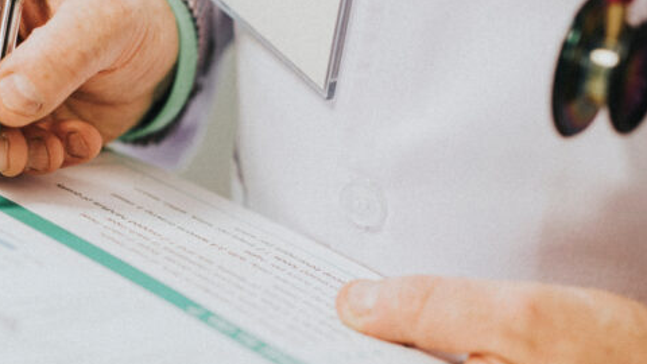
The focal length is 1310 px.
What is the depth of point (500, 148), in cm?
47.6
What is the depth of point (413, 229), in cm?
51.7
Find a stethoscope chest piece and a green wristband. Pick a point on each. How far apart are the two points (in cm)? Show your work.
Stethoscope chest piece: at (608, 68), depth ≈ 42.4 cm
Green wristband: at (179, 69), depth ≈ 60.5 cm
Difference across the image ≈ 13.8 cm
Depth difference = 60.5 − 42.4 = 18.1 cm
Straight-line distance = √(difference across the image² + depth difference²) = √(13.8² + 18.1²) = 22.8 cm
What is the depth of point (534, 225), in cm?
48.2
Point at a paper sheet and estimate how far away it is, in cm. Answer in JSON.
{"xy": [12, 301], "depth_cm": 41.6}
